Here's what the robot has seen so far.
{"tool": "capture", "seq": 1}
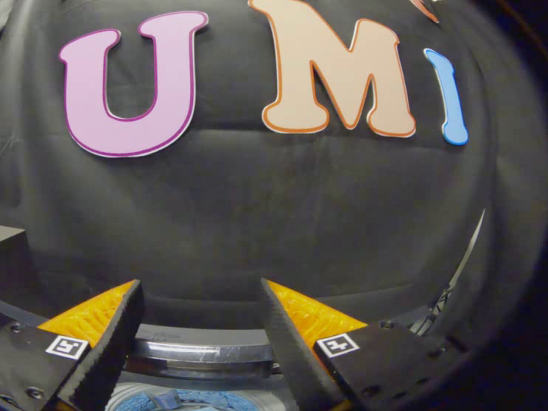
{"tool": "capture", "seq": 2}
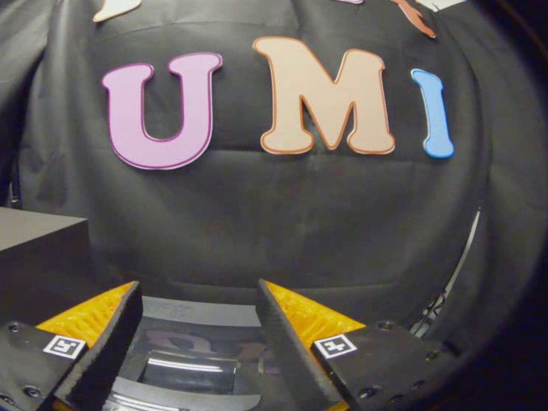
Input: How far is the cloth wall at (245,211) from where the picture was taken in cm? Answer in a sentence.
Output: The cloth wall at (245,211) sits about 40.2 cm away.
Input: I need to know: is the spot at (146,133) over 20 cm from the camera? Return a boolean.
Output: True
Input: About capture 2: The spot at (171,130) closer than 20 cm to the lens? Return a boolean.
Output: False
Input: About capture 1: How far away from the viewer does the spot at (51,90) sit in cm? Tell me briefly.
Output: Depth: 23.9 cm.
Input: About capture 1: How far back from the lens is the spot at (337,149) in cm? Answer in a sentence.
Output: The depth is 36.6 cm.
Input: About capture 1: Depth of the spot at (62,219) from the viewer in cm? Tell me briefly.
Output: Roughly 29.1 cm.
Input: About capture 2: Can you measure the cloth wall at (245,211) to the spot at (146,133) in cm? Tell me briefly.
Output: Somewhere around 23.3 cm.
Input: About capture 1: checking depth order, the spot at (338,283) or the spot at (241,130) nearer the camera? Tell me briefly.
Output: The spot at (241,130), I think.
